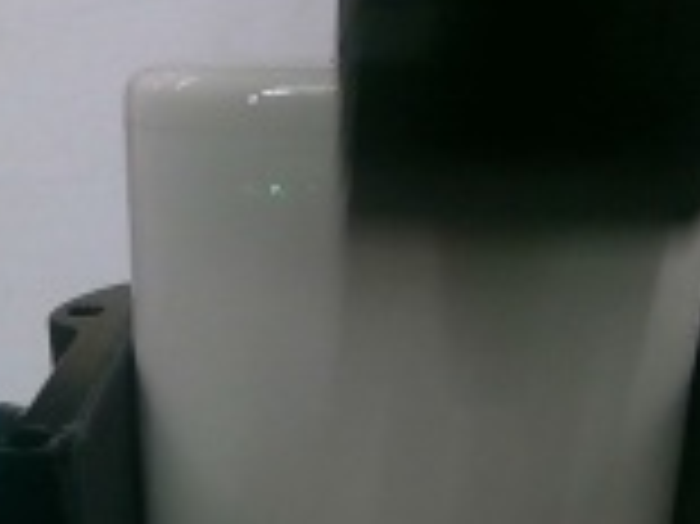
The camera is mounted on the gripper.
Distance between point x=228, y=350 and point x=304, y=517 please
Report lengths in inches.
0.7 inches.
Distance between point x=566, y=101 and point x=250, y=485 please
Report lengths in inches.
1.7 inches.
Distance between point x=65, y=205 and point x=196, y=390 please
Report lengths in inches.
11.9 inches.
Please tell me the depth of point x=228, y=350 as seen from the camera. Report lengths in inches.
3.4 inches.
